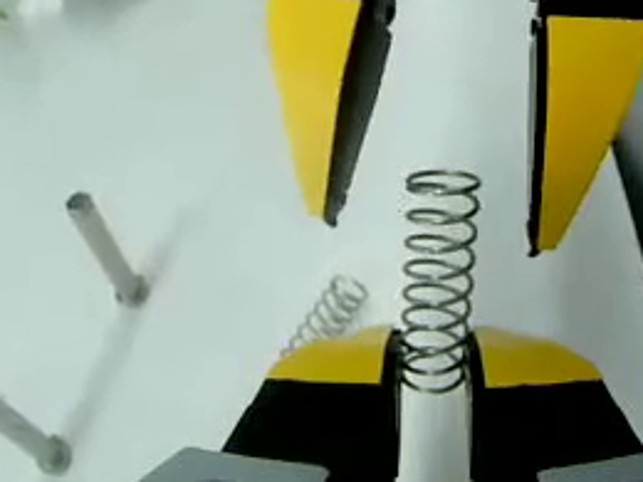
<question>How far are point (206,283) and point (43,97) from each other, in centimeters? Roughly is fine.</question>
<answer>27 centimeters</answer>
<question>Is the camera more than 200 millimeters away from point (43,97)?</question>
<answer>yes</answer>
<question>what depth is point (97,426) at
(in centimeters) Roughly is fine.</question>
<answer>19 centimeters</answer>
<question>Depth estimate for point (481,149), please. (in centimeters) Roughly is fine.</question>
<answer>27 centimeters</answer>
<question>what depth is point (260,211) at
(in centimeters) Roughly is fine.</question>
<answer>27 centimeters</answer>
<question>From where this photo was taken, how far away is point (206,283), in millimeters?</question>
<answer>238 millimeters</answer>
